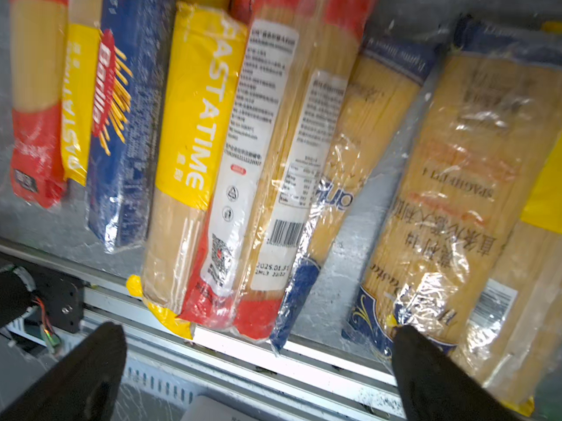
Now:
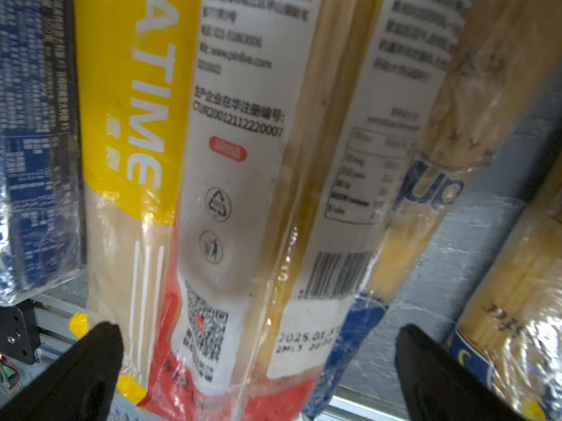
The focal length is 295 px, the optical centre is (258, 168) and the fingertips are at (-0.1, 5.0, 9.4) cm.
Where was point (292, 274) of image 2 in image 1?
[264, 229]
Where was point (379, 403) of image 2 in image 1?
[323, 346]
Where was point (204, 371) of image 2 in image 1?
[219, 280]
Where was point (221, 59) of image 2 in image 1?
[238, 134]
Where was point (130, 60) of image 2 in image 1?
[194, 129]
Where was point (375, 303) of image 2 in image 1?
[312, 262]
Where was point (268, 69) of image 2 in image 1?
[255, 139]
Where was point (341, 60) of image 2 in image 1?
[284, 137]
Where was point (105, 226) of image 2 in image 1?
[168, 211]
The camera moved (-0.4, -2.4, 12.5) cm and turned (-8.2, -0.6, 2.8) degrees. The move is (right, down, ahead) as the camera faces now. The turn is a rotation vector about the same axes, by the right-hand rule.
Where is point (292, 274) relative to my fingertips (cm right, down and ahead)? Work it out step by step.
Match in image 1: (264, 229)
Lens distortion: small
Corrected for the turn = (264, 229) rotated by (8.2, 0.6, -2.8) degrees = (269, 186)
Shift in y = 186 - 274 = -88 px
Pixels from centre = 186 - 168 = 18 px
Depth = (focal length × move down - pixels from centre × move ahead) / shift = (295 × (-2.4) - 18 × 12.5) / (-88) = (-708 - 225) / (-88) = -933 / (-88) = 10.6 cm
Right of the camera ≈ 1.2 cm
Down from the camera ≈ 3.6 cm
From the fingertips = (right, down, depth) - fingertips = (1.2, 3.6, 10.6) - (-0.1, 5.0, 9.4) = (1.3, -1.4, 1.2) cm
Between the fingers? no
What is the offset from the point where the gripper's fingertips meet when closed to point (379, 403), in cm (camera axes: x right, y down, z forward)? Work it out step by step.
Match in image 1: (323, 346)
Lens distortion: small
Corrected for the turn = (323, 346) rotated by (8.2, 0.6, -2.8) degrees = (329, 290)
Shift in y = 290 - 403 = -113 px
Pixels from centre = 290 - 168 = 122 px
Depth = (focal length × move down - pixels from centre × move ahead) / shift = (295 × (-2.4) - 122 × 12.5) / (-113) = (-708 - 1525) / (-113) = -2233 / (-113) = 19.8 cm
Right of the camera ≈ 8.1 cm
Down from the camera ≈ 14.8 cm
From the fingertips = (right, down, depth) - fingertips = (8.1, 14.8, 19.8) - (-0.1, 5.0, 9.4) = (8.2, 9.8, 10.4) cm
Between the fingers? no
